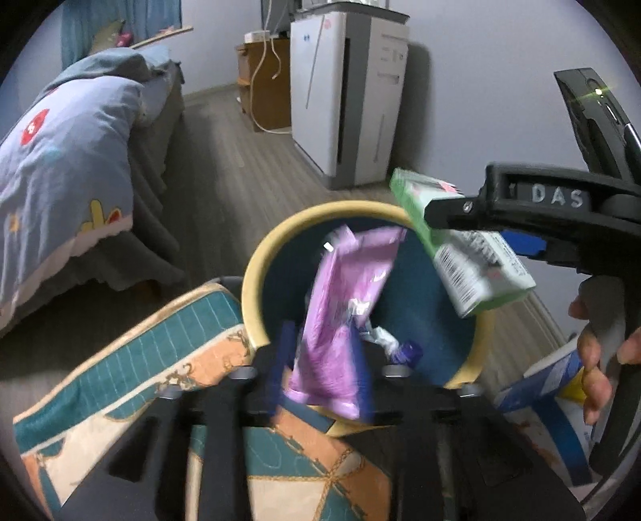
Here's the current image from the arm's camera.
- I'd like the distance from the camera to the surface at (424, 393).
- About 7.0 cm.
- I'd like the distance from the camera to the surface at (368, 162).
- About 74.7 cm.
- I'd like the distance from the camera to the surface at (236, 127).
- About 118.9 cm.
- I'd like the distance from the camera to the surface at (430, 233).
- About 14.3 cm.
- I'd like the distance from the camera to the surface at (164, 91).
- About 53.9 cm.
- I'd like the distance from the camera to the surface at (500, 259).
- About 13.0 cm.
